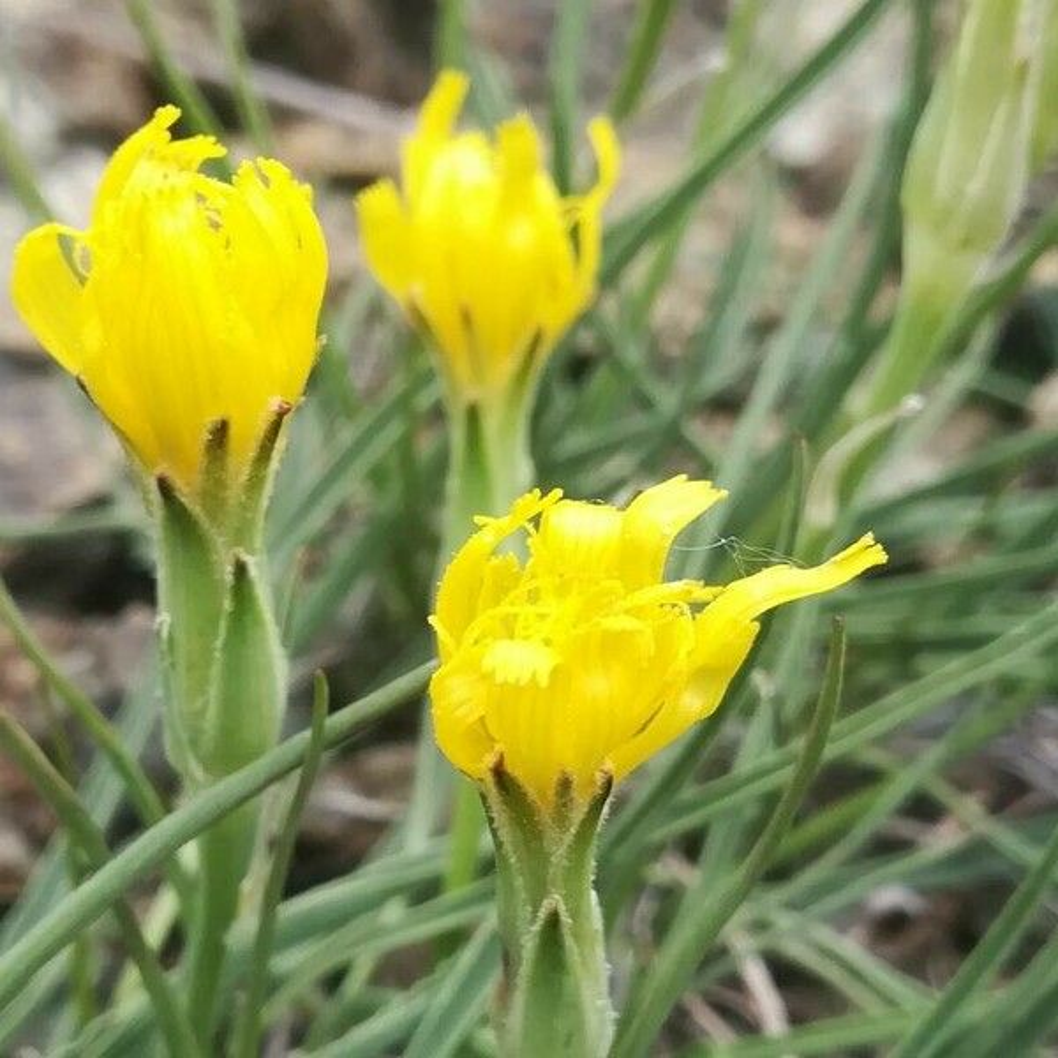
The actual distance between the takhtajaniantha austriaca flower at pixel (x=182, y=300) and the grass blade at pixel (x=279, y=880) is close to 3 centimetres.
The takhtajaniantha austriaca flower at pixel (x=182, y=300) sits 13 centimetres from the camera.
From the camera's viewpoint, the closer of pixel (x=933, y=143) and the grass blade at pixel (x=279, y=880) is the grass blade at pixel (x=279, y=880).
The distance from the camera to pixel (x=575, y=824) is 13 centimetres.
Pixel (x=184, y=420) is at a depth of 13 centimetres.
